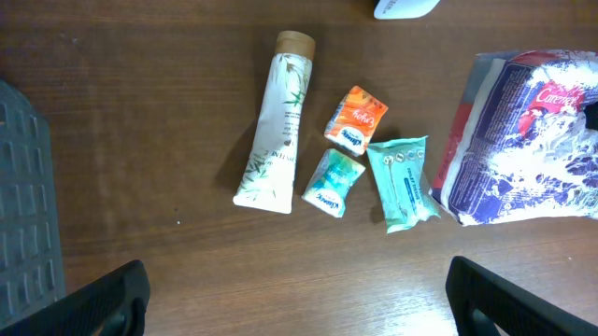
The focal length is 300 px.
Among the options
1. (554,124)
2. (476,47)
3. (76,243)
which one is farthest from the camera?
(476,47)

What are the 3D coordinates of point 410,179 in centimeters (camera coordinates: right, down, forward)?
(13.9, 1.4, 38.1)

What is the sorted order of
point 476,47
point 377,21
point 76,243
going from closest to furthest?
point 76,243
point 377,21
point 476,47

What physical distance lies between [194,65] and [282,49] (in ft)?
0.365

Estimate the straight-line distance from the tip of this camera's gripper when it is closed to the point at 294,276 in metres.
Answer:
0.307

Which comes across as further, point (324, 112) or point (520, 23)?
point (520, 23)

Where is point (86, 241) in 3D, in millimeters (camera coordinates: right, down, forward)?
(-238, 81, 336)

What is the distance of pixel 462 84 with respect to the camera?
453 mm

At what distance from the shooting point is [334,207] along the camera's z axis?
1.193 feet

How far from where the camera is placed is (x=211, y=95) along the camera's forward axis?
1.225ft

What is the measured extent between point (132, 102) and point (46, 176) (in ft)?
0.386

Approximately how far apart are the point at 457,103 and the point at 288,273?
34.6cm

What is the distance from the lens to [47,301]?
285 mm

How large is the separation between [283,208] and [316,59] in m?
0.203

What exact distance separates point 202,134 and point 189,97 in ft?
0.158

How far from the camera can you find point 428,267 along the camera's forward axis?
16.74 inches

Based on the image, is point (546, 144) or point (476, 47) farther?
point (476, 47)

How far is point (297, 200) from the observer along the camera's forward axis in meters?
0.390

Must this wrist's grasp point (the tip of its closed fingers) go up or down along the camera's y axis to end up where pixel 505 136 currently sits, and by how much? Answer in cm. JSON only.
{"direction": "up", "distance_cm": 5.7}

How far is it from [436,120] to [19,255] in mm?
490

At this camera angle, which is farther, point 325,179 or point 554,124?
point 325,179

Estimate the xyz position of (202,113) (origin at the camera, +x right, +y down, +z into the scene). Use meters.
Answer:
(-0.119, -0.068, 0.370)

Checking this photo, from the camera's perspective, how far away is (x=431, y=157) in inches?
17.12

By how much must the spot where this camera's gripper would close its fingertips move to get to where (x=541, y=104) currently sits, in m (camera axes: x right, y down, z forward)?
(0.167, -0.078, 0.111)

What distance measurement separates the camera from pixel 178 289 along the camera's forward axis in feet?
1.161

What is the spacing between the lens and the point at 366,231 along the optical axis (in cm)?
40.8

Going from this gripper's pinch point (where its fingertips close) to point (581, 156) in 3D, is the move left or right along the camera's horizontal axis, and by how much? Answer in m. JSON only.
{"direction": "right", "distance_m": 0.217}
